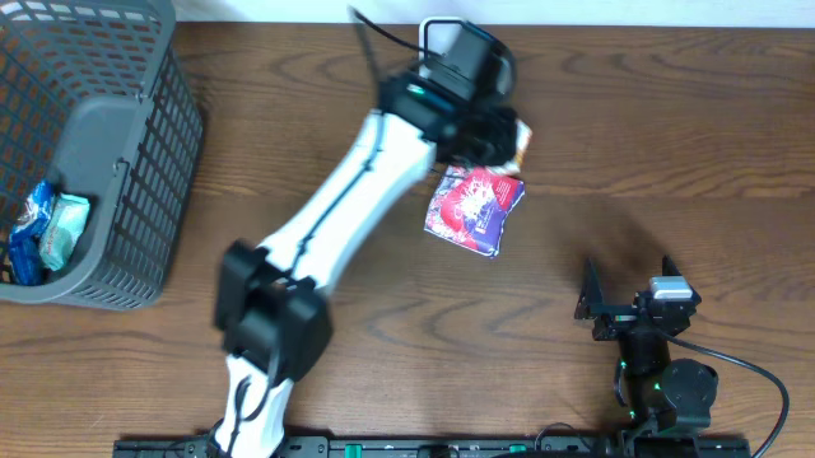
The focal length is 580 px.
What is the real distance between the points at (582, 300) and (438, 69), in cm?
36.6
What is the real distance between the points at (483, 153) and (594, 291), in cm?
22.0
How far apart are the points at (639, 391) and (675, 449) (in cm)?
7.0
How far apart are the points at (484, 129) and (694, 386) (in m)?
0.350
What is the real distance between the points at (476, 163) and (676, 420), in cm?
34.9
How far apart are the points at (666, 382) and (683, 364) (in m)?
0.028
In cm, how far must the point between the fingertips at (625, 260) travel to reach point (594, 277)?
6.4
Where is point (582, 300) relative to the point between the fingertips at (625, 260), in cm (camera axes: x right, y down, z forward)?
-5.9, 5.3, -0.7
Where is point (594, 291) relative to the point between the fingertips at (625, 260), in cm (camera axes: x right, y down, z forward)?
-5.7, 3.7, -4.9
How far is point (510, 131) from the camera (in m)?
0.669
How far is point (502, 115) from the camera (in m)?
0.676
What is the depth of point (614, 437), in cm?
71.2
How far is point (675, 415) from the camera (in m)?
0.588
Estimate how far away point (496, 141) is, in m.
0.678
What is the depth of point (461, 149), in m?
0.658
